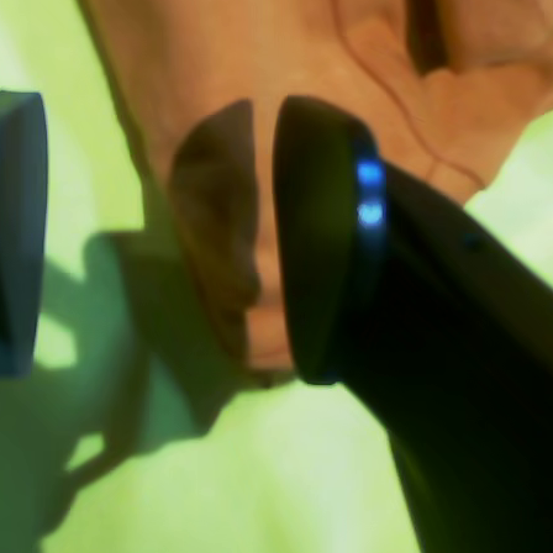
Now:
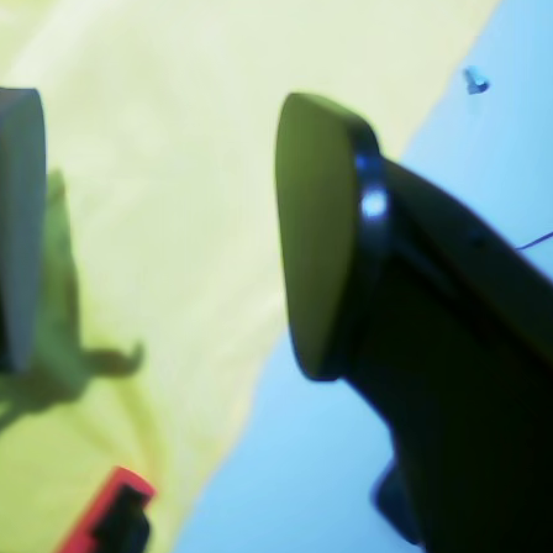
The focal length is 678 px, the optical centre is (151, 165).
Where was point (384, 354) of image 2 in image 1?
on the gripper
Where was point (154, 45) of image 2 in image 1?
out of view
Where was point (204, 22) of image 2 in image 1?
out of view
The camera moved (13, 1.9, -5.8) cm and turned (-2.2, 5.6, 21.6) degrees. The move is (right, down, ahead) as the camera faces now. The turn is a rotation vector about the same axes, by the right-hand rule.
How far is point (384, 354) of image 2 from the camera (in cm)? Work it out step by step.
In image 1: it moves with the camera, so can't triangulate
Estimated depth ≈ 8.7 cm
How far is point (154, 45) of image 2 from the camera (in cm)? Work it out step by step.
In image 1: out of view, so can't triangulate
Estimated depth ≈ 28.7 cm
